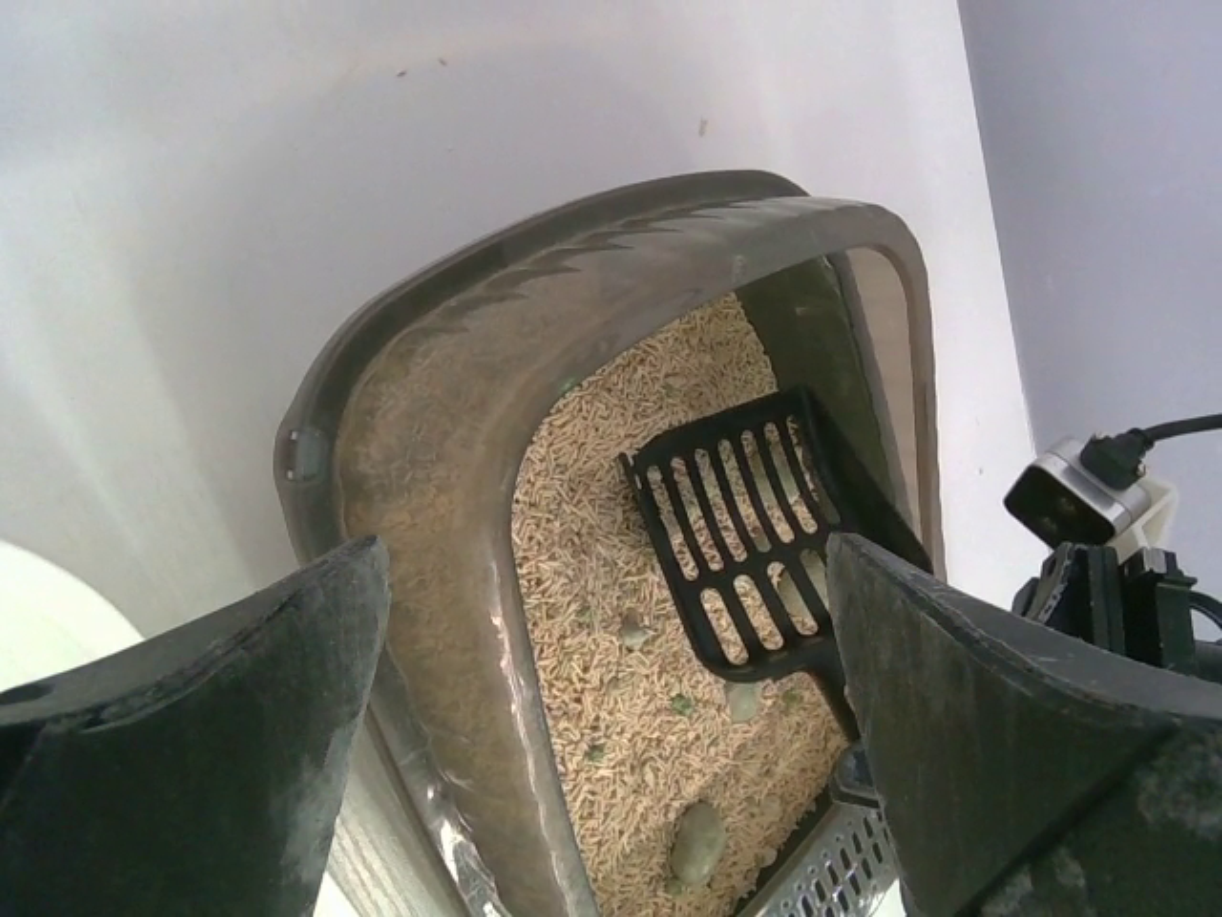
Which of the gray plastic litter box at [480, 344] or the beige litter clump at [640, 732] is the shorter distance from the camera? the gray plastic litter box
